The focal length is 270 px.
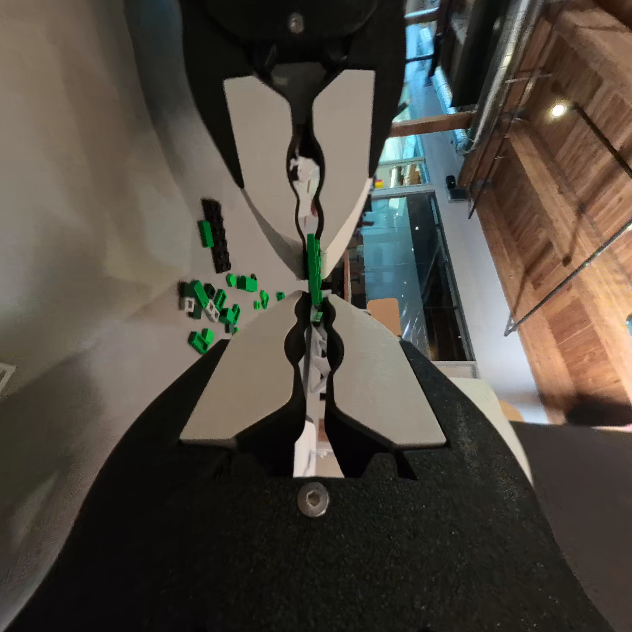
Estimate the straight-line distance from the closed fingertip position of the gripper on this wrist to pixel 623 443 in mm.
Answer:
654

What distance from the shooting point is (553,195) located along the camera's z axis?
3.287 meters

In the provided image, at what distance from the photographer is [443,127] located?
4.414 meters

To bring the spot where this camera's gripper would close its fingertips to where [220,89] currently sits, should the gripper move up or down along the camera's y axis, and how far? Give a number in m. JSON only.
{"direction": "up", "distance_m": 0.085}

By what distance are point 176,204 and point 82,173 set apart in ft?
0.171

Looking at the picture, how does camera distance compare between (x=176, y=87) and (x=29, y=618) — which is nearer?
(x=29, y=618)

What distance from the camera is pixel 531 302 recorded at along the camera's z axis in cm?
392.0

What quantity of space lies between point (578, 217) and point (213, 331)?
439.8 centimetres

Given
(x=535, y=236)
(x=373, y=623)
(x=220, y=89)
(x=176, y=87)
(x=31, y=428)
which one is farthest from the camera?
(x=535, y=236)

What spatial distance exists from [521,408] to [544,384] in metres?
0.425

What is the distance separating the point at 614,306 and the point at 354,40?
3.709m

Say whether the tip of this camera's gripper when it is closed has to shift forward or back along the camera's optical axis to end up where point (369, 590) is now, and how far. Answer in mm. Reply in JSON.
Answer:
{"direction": "back", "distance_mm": 104}

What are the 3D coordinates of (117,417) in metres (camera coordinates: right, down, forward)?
(-0.082, 0.042, 0.109)

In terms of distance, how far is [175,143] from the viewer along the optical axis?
14.9 centimetres

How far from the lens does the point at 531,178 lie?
11.436 ft

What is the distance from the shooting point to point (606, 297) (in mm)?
2577

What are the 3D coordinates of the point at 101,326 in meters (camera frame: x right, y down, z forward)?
(-0.084, 0.004, 0.104)

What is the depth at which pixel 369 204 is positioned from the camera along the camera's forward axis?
12.451 feet

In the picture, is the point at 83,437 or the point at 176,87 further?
the point at 176,87

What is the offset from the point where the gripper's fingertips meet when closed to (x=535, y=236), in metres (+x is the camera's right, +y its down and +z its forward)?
(3.277, -1.171, 3.812)

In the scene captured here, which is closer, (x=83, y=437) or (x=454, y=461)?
(x=454, y=461)

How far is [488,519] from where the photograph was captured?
0.050 m

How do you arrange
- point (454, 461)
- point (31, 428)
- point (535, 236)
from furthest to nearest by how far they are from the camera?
point (535, 236) > point (31, 428) > point (454, 461)

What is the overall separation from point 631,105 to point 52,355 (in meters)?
3.833

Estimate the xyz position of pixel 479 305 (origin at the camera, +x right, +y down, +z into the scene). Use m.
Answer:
(2.569, -0.163, 4.159)

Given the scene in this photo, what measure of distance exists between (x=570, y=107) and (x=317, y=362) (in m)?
4.888

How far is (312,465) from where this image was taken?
461mm
